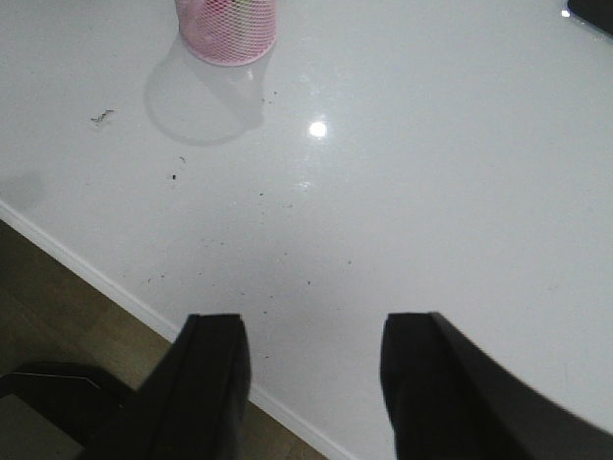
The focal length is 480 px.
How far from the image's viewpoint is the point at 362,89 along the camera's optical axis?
0.403m

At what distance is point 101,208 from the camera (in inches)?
13.63

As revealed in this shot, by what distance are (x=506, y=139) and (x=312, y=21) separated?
193 mm

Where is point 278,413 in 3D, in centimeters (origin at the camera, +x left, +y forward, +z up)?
(1.8, 31.0, -11.6)

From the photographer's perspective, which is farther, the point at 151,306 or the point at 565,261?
the point at 565,261

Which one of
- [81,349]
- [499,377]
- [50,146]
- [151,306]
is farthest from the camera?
[81,349]

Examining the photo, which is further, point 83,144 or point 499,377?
point 83,144

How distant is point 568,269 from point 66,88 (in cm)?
40.5

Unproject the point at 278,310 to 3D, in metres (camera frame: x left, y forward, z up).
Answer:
(0.019, 0.332, -0.055)

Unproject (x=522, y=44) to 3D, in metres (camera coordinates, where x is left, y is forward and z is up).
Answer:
(-0.193, 0.434, 0.166)

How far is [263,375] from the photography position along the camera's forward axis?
0.317 metres

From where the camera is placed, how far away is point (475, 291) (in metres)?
0.350

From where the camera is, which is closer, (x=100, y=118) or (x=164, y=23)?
(x=100, y=118)

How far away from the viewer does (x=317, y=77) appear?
1.322 ft

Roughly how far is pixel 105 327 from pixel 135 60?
2.579 feet

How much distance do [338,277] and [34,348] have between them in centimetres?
91.2

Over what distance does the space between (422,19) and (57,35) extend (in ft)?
1.023

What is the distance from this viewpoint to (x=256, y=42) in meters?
0.388

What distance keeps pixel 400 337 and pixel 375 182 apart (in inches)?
11.06

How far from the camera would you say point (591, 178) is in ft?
1.284

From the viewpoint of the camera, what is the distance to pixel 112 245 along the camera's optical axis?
1.108 feet

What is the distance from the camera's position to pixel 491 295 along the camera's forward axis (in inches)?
13.76

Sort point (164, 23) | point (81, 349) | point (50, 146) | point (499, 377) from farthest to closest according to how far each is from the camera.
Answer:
point (81, 349) → point (164, 23) → point (50, 146) → point (499, 377)
